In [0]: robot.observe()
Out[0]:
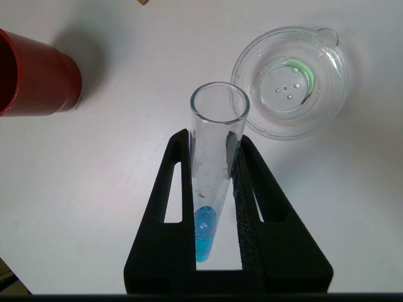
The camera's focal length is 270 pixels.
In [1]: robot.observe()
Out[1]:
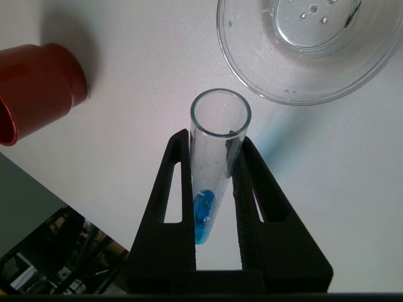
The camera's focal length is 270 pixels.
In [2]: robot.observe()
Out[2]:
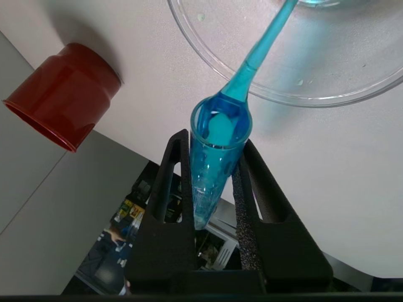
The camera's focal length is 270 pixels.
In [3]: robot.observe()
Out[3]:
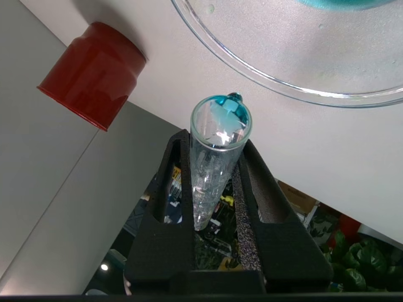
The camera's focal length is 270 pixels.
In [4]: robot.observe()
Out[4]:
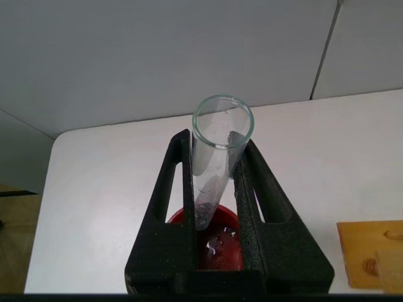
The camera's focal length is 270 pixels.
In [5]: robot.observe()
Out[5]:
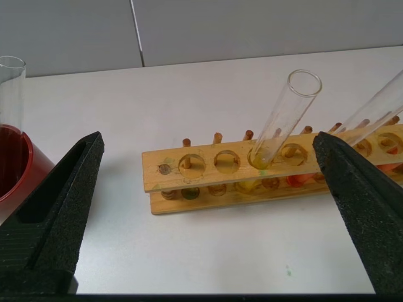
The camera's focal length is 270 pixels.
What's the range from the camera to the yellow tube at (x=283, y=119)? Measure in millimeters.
167
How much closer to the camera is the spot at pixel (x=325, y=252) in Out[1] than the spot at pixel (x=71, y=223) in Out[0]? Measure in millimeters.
82
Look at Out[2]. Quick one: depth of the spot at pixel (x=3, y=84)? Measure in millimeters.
395
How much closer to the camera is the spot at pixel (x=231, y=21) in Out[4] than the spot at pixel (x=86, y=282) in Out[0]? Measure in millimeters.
109
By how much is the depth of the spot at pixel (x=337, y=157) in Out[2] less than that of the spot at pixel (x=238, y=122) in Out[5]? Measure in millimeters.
149
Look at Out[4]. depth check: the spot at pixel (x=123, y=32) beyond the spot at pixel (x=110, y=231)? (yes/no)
No
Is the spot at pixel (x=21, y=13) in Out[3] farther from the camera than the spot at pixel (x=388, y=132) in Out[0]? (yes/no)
Yes
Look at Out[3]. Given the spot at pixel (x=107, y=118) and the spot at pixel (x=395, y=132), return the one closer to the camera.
spot at pixel (x=395, y=132)
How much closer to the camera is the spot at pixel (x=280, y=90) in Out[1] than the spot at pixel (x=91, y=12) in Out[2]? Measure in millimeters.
47
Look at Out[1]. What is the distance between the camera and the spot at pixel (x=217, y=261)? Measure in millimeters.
347
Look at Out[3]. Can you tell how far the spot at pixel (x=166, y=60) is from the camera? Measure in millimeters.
268
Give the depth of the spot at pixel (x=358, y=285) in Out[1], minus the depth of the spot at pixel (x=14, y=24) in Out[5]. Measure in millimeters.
-46
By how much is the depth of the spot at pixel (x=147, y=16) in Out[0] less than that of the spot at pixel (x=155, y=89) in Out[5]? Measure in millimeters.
97
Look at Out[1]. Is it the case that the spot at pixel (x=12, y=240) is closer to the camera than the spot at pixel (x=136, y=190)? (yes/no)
No
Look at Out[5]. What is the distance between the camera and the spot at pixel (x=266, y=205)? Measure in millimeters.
309
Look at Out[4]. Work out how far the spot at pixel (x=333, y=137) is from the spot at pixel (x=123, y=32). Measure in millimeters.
269
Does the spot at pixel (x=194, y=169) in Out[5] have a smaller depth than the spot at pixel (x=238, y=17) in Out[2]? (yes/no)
No
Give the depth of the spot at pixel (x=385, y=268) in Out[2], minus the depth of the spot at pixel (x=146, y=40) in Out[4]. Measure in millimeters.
98
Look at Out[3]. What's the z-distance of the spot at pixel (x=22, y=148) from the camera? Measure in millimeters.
459
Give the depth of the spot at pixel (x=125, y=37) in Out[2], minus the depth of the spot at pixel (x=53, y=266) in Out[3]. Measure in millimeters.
-474
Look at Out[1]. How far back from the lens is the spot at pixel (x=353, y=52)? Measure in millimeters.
166
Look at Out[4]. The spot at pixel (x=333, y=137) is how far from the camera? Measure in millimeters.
340
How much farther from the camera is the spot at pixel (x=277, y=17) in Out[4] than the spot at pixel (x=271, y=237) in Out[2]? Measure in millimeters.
157
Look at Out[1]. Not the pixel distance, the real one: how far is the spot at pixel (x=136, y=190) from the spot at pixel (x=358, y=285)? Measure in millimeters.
260
